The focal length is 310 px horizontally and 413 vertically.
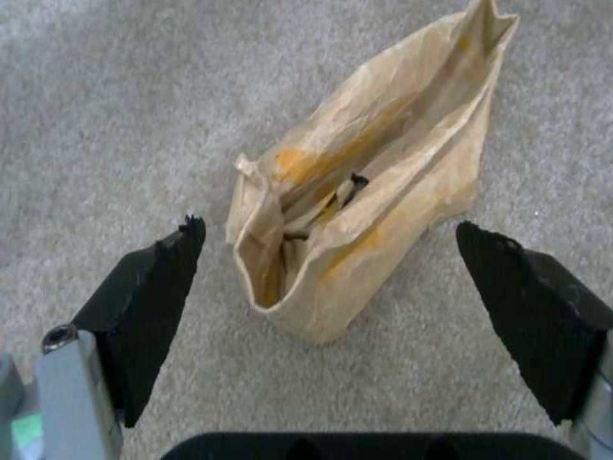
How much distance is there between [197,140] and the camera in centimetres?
20.5

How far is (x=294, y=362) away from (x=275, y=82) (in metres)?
0.140

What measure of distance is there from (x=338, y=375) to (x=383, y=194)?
0.082m

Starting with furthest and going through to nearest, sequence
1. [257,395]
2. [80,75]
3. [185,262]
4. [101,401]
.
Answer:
[80,75], [257,395], [185,262], [101,401]

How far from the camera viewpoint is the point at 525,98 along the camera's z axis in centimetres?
22.0

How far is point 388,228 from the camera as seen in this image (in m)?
0.158

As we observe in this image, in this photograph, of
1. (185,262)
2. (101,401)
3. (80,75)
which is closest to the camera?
(101,401)

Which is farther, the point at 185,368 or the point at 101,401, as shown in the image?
the point at 185,368

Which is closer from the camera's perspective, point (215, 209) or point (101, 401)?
point (101, 401)

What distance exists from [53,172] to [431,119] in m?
0.239

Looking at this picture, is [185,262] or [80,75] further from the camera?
[80,75]

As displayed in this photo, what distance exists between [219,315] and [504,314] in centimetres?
14.2

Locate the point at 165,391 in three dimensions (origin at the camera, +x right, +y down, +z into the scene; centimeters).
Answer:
(-7.9, 6.7, 17.1)

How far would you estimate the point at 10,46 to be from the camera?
0.220 meters

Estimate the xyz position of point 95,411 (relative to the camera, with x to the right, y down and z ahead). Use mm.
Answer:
(-42, 27, 60)

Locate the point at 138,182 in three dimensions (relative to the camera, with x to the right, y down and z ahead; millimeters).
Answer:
(-108, -24, 198)

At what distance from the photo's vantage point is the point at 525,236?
0.200 meters

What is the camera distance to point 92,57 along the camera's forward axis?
217mm

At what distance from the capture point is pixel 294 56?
0.221 m

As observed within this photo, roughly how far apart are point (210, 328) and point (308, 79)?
0.139 meters

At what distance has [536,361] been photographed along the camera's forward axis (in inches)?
3.40

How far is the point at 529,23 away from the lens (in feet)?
0.757
